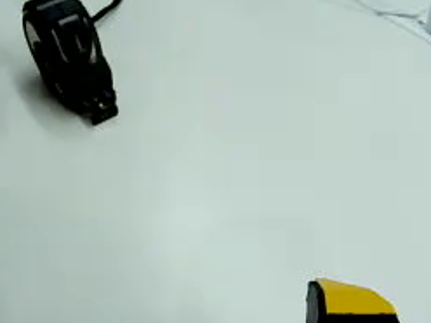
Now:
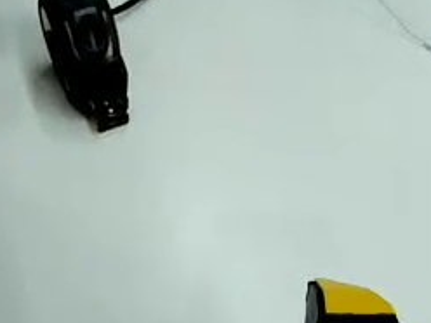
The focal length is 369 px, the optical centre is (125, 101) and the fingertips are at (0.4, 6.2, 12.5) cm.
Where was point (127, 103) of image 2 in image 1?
[114, 96]
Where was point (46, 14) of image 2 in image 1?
[32, 27]
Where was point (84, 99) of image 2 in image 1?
[75, 99]
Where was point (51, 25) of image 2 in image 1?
[38, 35]
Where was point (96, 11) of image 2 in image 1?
[78, 18]
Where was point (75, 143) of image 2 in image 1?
[70, 139]
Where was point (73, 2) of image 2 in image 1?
[57, 13]
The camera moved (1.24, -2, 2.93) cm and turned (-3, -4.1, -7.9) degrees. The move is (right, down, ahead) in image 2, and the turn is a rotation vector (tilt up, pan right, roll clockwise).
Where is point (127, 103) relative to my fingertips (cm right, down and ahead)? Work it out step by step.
Match in image 1: (114, 96)
Lens distortion: small
Without the rotation = (114, 96) rotated by (3, 4.1, 7.9) degrees = (142, 77)
Disparity in y = 77 − 103 = -26 px
Pixels from centre = 77 − 101 = -24 px
Depth = (focal length × move down − pixels from centre × move ahead) / disparity = (369 × (-2) − (-24) × 2.93) / (-26) = (-738 − (-70.32)) / (-26) = -667.68 / (-26) = 25.7 cm
Right of the camera = (x − centre x) × depth / focal length = (127 − 125) × 25.7 / 369 = 0.1 cm
Down from the camera = (y − centre y) × depth / focal length = (103 − 101) × 25.7 / 369 = 0.1 cm
Offset = (right, down, depth) − fingertips = (0.1, 0.1, 25.7) − (0.4, 6.2, 12.5) = (-0.3, -6.1, 13.2) cm
Would closing now pinch that exact spot? no
